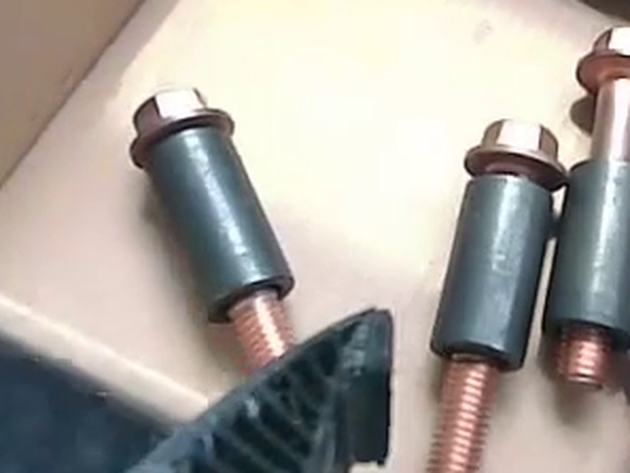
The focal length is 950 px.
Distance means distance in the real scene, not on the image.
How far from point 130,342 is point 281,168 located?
45 millimetres

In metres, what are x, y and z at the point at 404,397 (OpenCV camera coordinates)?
(0.017, 0.031, 0.184)

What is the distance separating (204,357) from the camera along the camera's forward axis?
191 mm

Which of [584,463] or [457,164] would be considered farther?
[457,164]

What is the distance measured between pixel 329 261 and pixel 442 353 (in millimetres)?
31

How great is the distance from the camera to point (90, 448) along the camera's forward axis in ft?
0.621

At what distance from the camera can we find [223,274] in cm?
17.9

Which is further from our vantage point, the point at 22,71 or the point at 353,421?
the point at 22,71

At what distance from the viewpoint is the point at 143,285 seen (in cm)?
19.7

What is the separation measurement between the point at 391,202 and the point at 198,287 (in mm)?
43

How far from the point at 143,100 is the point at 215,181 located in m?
0.037

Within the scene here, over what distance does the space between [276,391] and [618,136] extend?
10.4cm

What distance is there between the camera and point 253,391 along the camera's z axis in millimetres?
109

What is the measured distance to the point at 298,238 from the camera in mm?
198

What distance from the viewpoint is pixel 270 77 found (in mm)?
212

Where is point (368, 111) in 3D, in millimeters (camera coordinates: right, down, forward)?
(11, -27, 207)

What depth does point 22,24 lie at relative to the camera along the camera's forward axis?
0.622 feet

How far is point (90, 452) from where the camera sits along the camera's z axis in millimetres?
189

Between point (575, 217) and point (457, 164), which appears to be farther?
point (457, 164)

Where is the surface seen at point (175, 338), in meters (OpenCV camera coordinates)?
(-0.026, 0.019, 0.193)

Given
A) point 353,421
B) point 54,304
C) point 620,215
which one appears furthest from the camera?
point 54,304

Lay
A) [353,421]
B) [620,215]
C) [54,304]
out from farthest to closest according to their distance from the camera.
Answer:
[54,304], [620,215], [353,421]
